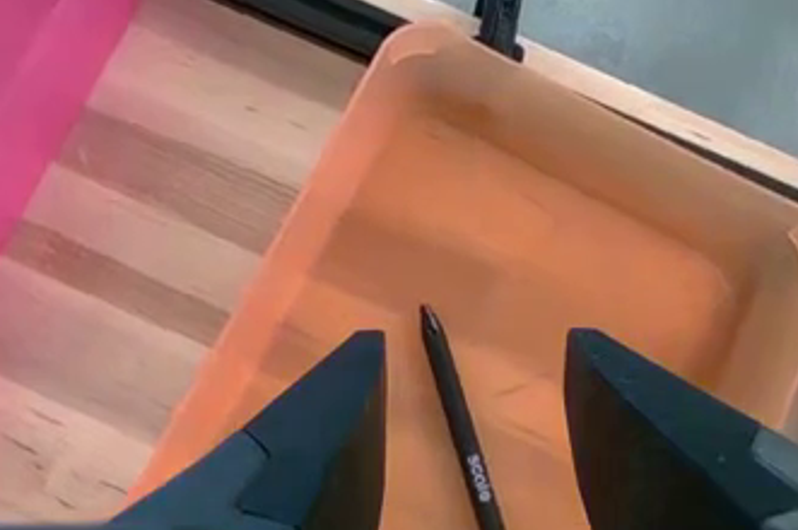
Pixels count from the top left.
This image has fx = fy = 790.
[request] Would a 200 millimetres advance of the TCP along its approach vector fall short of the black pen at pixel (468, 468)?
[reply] no
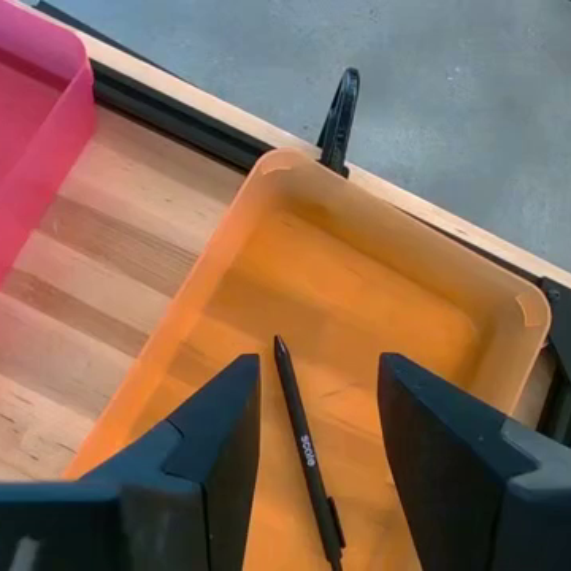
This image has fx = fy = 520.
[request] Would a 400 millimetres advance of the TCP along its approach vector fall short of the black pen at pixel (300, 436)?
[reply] no
